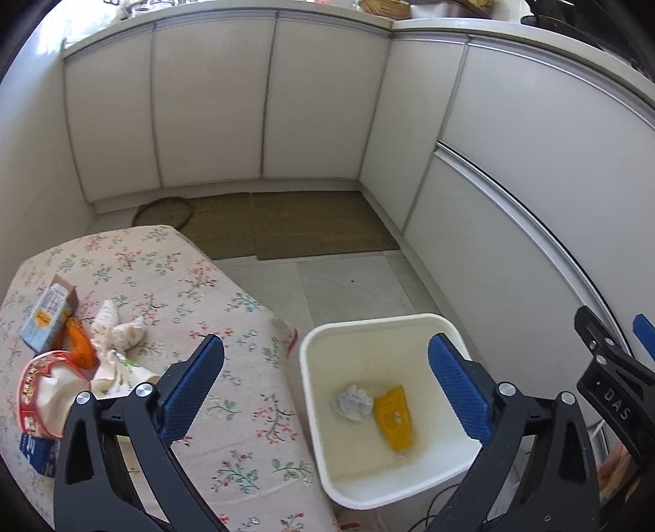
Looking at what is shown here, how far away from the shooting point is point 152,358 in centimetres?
22.8

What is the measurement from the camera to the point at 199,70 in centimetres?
53.4

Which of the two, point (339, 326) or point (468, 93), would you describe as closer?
point (339, 326)

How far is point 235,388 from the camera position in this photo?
22.9 centimetres

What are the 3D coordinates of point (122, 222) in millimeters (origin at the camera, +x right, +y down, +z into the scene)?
(-807, -176, 741)

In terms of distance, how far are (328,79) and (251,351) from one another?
84.7 centimetres

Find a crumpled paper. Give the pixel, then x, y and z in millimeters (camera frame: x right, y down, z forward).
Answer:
[351, 402], at (47, 258, 434)

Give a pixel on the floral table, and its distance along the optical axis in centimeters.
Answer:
[229,295], 32.1 centimeters

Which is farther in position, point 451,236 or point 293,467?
point 451,236

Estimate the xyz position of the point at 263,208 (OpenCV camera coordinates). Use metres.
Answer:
(-0.239, -0.221, 0.908)

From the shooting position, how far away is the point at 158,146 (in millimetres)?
665

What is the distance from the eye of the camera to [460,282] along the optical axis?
54.8cm

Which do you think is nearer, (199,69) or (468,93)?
(468,93)

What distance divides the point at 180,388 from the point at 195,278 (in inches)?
11.83

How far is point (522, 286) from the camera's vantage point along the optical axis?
375mm

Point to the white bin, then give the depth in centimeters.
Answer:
(311, 392), 23.8 centimeters

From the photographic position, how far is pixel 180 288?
12.17 inches

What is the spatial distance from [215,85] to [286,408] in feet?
2.855

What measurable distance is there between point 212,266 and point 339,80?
75.7 cm

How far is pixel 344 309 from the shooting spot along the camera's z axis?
65.1cm
